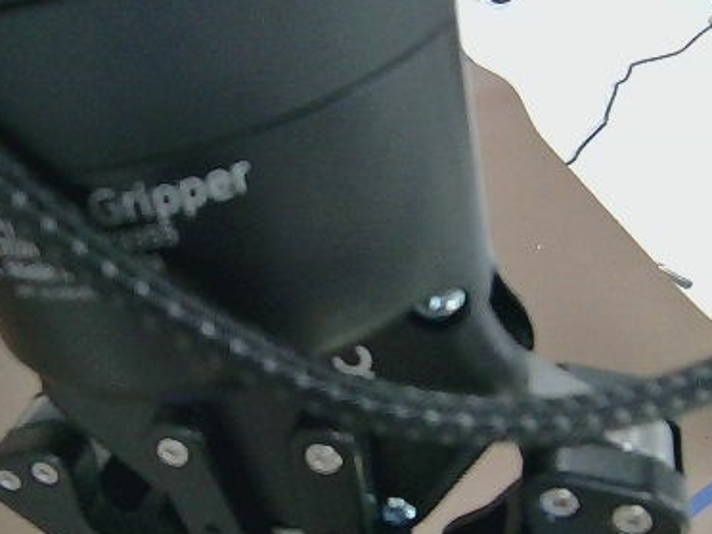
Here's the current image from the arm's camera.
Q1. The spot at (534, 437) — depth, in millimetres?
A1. 112 mm

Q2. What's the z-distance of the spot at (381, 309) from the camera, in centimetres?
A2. 11.5 cm

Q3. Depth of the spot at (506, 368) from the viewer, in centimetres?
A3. 13.0 cm

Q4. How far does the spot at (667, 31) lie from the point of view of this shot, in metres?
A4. 1.220 m

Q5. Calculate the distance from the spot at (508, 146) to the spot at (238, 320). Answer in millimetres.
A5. 668 mm

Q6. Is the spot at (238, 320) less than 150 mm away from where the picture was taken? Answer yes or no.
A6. yes

